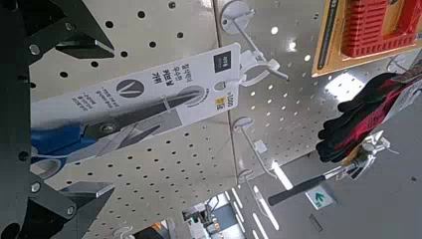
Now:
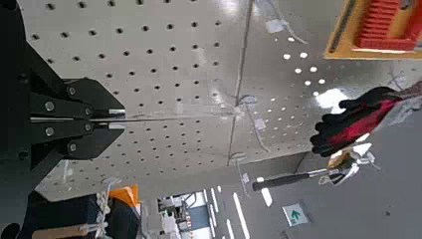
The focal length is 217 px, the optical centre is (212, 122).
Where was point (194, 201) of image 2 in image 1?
[217, 202]
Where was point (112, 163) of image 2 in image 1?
[118, 215]
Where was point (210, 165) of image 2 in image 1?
[220, 189]
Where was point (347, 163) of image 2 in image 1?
[363, 156]
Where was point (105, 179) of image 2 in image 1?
[116, 231]
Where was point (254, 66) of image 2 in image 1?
[239, 89]
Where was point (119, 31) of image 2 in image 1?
hidden
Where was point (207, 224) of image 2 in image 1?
[235, 221]
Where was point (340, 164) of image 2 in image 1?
[355, 158]
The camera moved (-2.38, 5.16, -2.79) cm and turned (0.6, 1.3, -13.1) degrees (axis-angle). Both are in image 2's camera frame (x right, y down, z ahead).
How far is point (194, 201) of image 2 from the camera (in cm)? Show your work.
In image 1: (217, 202)
Lens distortion: small
With the camera's turn undone = (217, 202) rotated by (-0.6, -1.3, 13.1) degrees = (194, 203)
Shift in y = 203 - 201 = 2 px, too small to triangulate
Depth ~ 511.6 cm
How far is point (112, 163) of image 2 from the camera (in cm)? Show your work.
In image 1: (118, 215)
Lens distortion: small
With the camera's turn undone = (118, 215) rotated by (-0.6, -1.3, 13.1) degrees = (92, 194)
Shift in y = 194 - 163 = 31 px
Pixels from centre = 194 - 122 = 72 px
Depth = (focal length * move down - pixels from centre * move ahead) / shift = (217 * 5.16 - 72 * (-2.79)) / 31 = (1119.72 - (-200.88)) / 31 = 1320.6 / 31 = 42.6 cm
